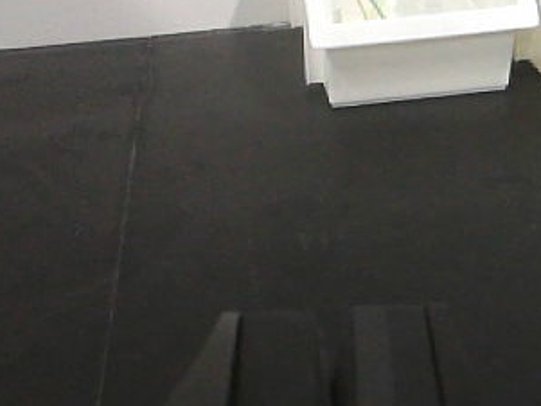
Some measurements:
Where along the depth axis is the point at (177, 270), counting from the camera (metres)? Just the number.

0.466

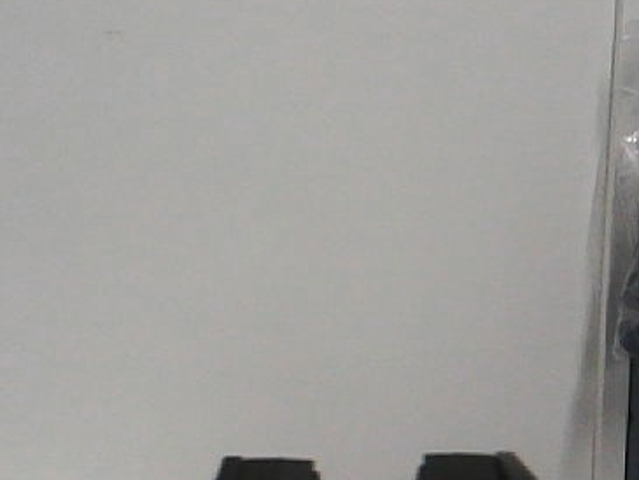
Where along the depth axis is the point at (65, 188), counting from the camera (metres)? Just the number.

0.731

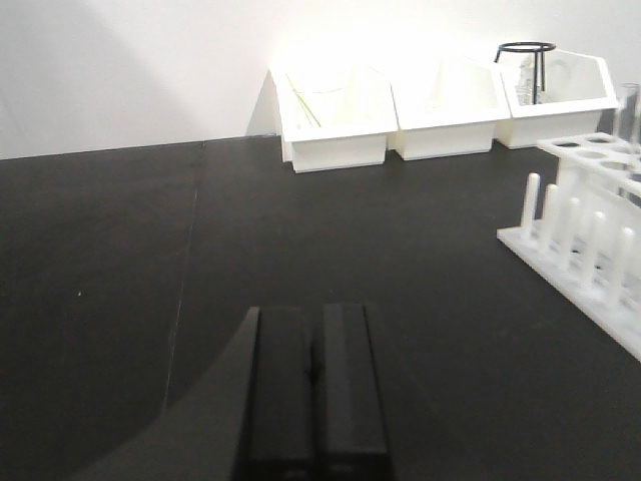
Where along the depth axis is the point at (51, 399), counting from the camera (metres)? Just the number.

0.345

